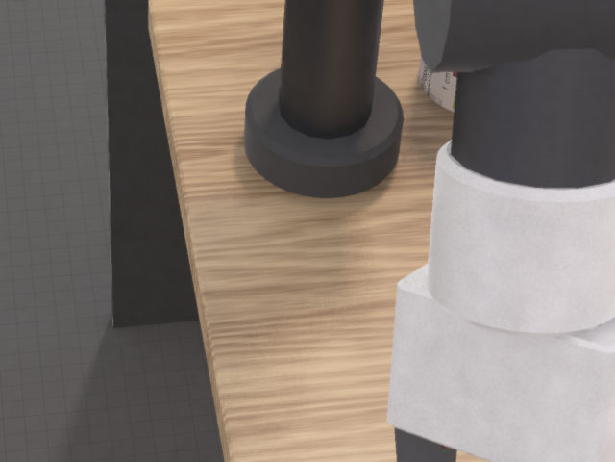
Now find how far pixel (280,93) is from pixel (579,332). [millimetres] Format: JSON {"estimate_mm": 559}
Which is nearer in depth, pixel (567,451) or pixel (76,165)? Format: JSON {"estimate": "pixel (567,451)"}
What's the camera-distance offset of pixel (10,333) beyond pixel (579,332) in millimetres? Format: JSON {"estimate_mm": 1291}
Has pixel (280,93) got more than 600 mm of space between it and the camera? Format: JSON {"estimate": true}
